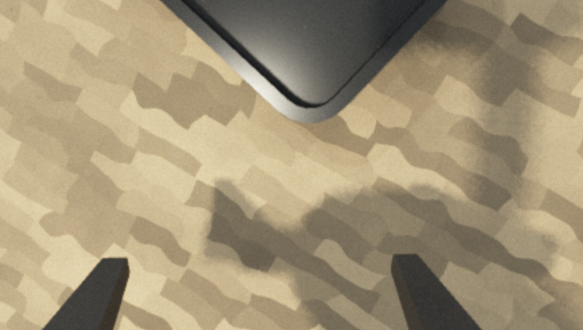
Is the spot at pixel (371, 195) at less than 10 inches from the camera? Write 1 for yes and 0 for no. 1
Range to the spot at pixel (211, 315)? 7.8 inches
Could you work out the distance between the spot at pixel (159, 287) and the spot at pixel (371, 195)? 3.8 inches
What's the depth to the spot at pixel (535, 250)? 7.2 inches
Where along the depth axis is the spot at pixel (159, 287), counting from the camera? 7.7 inches
